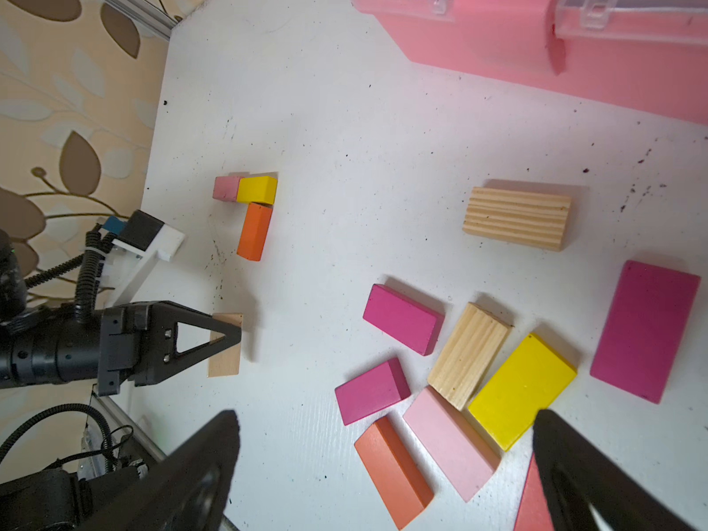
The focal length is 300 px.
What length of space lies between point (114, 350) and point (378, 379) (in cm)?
22.3

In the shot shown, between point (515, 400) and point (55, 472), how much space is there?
1.791ft

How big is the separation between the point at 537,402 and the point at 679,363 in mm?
69

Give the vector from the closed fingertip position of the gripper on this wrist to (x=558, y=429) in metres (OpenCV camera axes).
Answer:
(0.051, -0.004, -0.013)

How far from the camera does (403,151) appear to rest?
0.825ft

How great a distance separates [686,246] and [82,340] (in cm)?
43.0

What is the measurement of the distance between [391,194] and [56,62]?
74.0 cm

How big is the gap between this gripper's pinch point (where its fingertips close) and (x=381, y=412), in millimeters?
153

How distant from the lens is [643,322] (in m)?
0.135

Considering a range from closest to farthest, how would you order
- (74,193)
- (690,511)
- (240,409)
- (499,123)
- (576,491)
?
(576,491) → (690,511) → (499,123) → (240,409) → (74,193)

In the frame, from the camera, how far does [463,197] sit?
0.703 ft

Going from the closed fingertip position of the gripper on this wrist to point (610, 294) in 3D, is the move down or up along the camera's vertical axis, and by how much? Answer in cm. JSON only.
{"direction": "up", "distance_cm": 3.4}

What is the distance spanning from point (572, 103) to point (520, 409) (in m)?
0.181

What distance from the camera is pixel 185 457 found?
0.260 feet

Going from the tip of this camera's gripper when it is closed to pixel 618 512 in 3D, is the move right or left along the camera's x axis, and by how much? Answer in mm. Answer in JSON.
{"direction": "right", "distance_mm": 47}

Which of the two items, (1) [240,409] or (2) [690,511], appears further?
(1) [240,409]

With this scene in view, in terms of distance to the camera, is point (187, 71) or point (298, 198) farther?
point (187, 71)

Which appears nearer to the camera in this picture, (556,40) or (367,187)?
(556,40)

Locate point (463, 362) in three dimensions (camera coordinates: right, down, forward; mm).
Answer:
(72, 58, 187)

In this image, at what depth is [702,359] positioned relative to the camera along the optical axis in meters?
0.130

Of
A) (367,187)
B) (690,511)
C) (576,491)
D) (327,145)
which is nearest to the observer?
(576,491)

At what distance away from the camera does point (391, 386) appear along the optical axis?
218 millimetres

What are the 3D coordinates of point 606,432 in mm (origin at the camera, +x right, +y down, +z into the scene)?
(137, 84, 150)

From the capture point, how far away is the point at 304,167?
1.076 ft

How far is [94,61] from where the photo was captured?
0.637 meters

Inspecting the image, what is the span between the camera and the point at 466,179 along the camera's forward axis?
0.215m

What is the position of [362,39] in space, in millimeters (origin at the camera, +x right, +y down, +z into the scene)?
(9, -214, 299)
